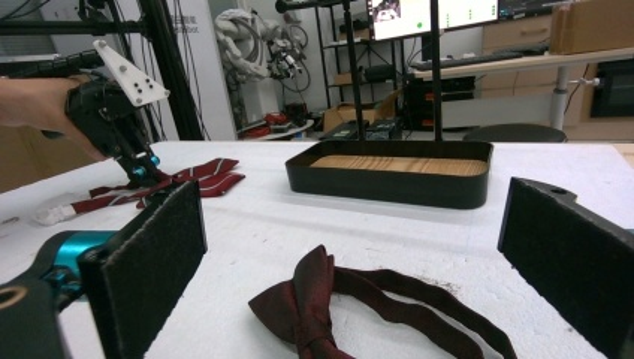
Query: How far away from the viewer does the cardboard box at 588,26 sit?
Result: 1167 millimeters.
